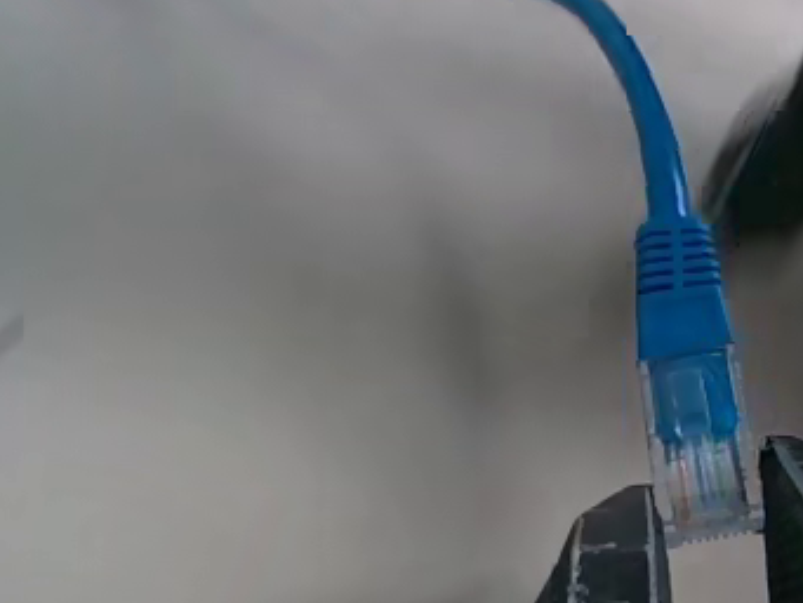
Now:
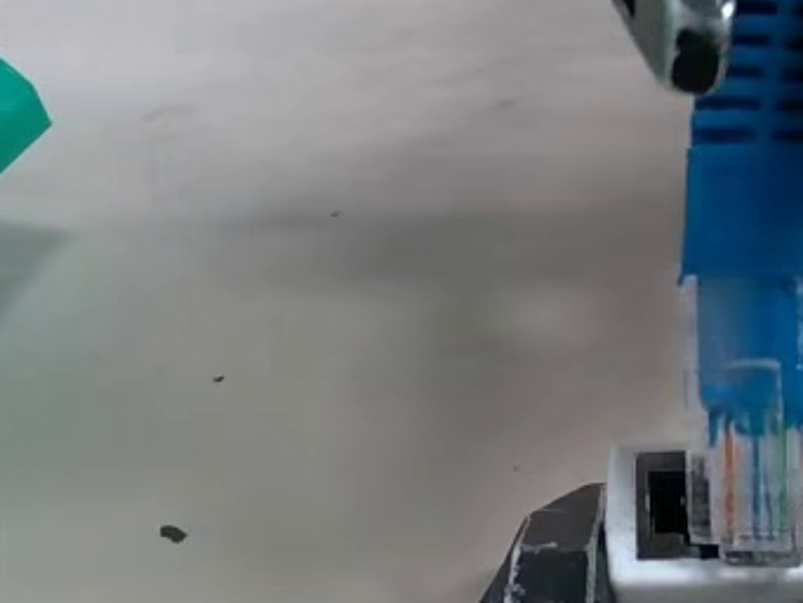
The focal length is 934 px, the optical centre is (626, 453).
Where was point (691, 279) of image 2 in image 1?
moved
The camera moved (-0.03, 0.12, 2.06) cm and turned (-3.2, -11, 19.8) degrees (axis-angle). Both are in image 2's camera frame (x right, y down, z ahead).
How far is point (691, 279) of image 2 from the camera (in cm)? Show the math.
Match in image 1: it moved, so can't triangulate
Estimated depth ≈ 6.9 cm
